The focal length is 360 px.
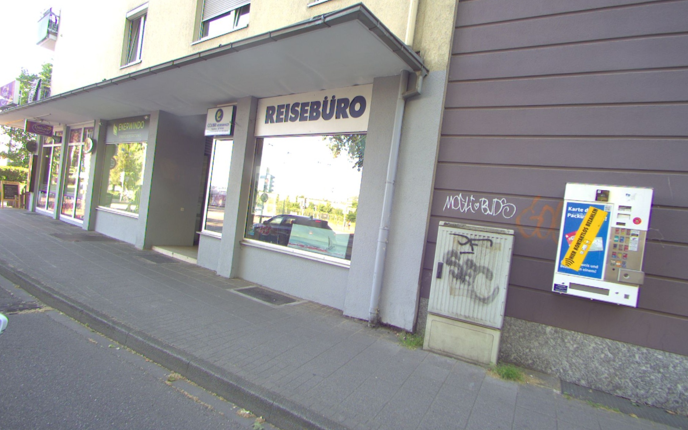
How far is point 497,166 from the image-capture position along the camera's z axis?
4.03m

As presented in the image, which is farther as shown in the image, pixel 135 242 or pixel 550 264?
pixel 135 242

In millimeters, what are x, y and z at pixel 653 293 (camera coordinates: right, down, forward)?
(2869, 704, 3304)

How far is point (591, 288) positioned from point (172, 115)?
889 cm

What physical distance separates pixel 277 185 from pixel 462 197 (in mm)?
3272

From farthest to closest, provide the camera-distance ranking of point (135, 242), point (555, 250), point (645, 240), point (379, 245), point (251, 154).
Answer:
point (135, 242) → point (251, 154) → point (379, 245) → point (555, 250) → point (645, 240)

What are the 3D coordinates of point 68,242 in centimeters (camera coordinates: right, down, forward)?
(-633, 61, 842)

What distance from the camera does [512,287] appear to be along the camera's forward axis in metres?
3.84

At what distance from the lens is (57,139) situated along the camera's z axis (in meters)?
13.1

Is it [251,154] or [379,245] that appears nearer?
[379,245]

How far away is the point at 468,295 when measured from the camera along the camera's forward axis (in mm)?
3768

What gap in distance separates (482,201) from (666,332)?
199cm

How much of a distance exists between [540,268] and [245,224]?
15.7 ft

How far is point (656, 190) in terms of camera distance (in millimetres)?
3156

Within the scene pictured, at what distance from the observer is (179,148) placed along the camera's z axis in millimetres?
8995

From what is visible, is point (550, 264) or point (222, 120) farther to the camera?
point (222, 120)

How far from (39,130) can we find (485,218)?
14360 mm

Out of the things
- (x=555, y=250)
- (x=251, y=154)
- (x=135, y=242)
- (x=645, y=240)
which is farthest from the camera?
(x=135, y=242)

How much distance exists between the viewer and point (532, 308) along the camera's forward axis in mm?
3743

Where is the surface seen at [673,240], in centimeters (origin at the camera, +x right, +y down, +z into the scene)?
(301, 22, 327)

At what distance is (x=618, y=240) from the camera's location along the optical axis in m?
3.24

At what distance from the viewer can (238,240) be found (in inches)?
256

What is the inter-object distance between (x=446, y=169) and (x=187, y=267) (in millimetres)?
5372
